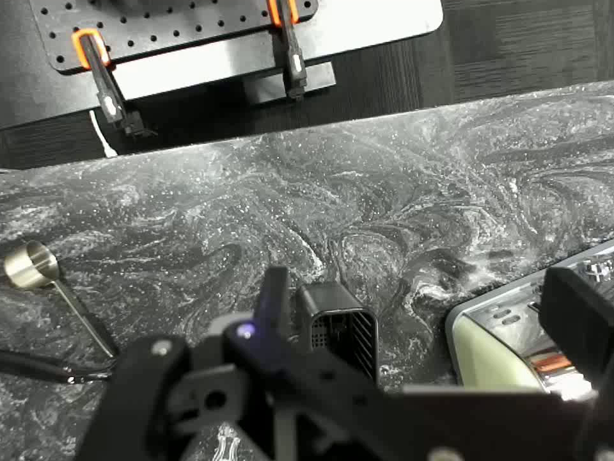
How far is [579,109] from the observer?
52.5cm

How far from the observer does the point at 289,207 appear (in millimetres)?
498

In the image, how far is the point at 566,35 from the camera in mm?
1380

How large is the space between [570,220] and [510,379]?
23.5 cm

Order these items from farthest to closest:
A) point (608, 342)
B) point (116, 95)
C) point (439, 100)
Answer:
point (439, 100) > point (116, 95) > point (608, 342)

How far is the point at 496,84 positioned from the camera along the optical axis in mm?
1375

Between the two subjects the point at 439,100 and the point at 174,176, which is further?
the point at 439,100

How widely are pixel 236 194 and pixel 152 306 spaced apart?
14.5 centimetres

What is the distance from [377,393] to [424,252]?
45.2 centimetres

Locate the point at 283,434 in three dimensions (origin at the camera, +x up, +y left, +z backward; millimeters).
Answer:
(-42, 5, -98)

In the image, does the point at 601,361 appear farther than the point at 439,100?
No

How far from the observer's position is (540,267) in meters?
0.542

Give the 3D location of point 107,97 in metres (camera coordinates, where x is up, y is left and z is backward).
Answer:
(0.142, 0.213, -0.511)

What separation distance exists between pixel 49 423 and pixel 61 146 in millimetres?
908

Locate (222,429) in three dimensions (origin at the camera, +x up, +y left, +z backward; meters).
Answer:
(-0.217, 0.092, -0.516)

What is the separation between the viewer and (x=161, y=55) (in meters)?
0.549

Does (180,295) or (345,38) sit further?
(345,38)

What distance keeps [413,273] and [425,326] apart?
64 mm

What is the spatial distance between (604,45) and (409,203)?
1299mm

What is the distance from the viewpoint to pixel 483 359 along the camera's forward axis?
0.453 m

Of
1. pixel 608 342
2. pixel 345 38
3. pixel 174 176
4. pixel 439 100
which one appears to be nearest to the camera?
pixel 608 342

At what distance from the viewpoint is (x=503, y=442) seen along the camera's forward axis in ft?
0.267

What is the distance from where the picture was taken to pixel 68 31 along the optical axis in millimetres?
527
